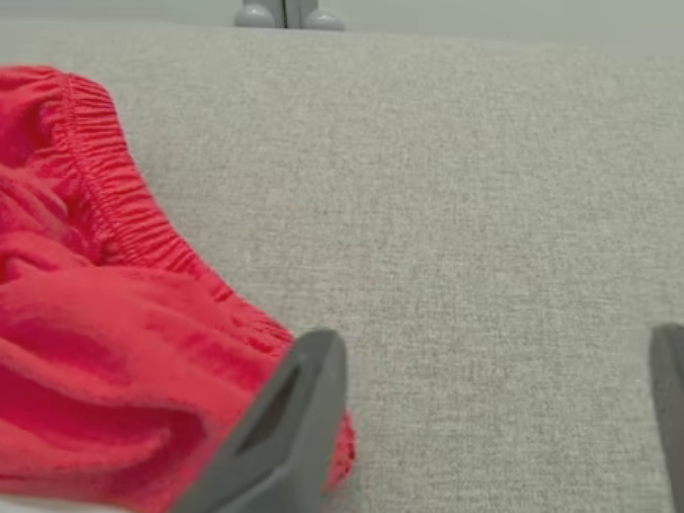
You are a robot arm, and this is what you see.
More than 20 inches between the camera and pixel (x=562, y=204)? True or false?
false
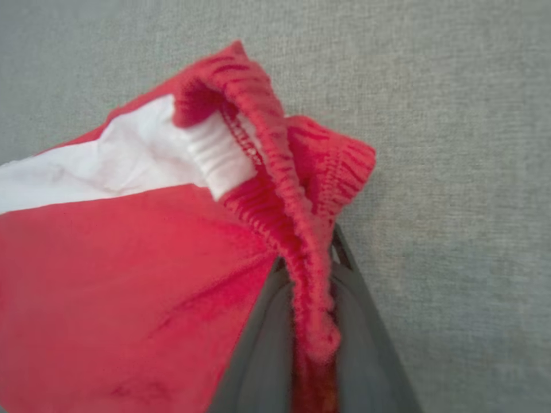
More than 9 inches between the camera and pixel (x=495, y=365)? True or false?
false
